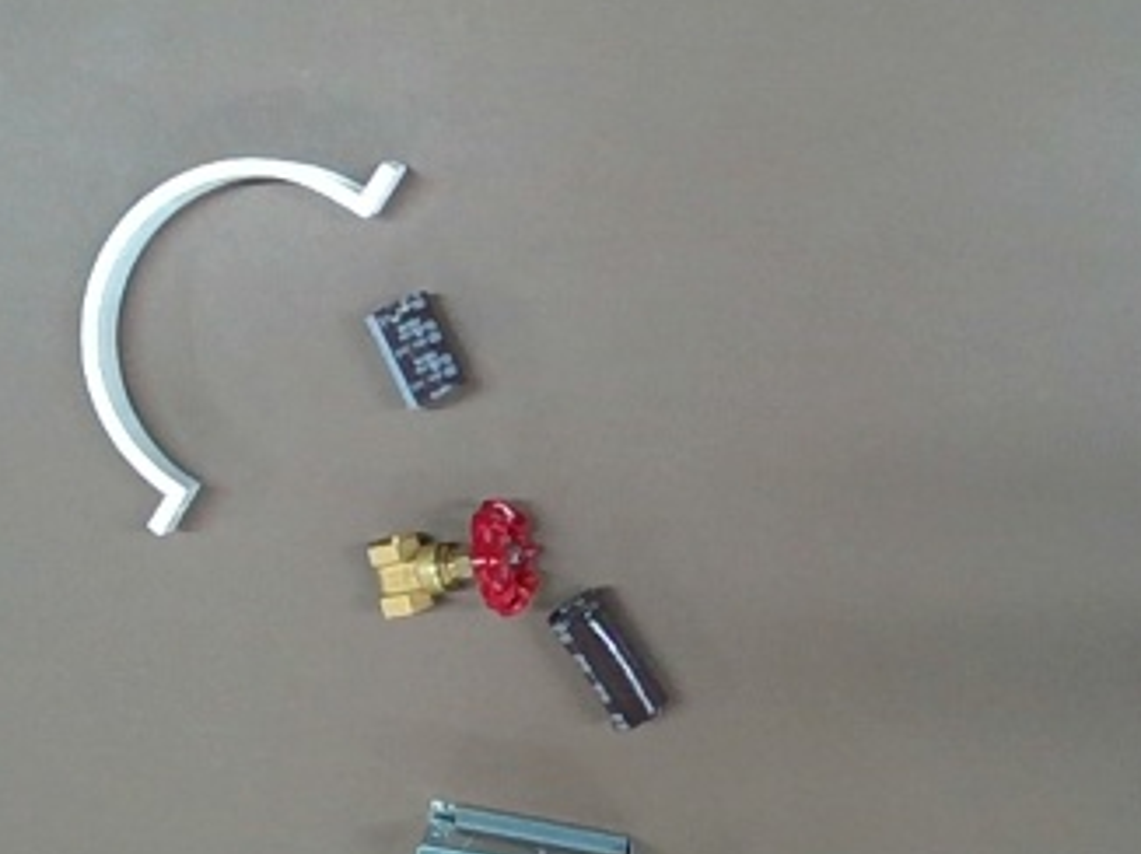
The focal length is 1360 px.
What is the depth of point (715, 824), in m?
0.65
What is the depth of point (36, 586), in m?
0.64
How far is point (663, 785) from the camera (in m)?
0.65
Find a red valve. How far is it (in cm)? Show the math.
Pixel: (509, 551)
Opposite edges: (505, 502), (505, 614)
Span in the image = 614 - 502 = 112 px
True span ~ 4.9 cm
Distance from the camera = focal length * true span / span in the image = 1360 * 4.9 / 112 = 59.5 cm
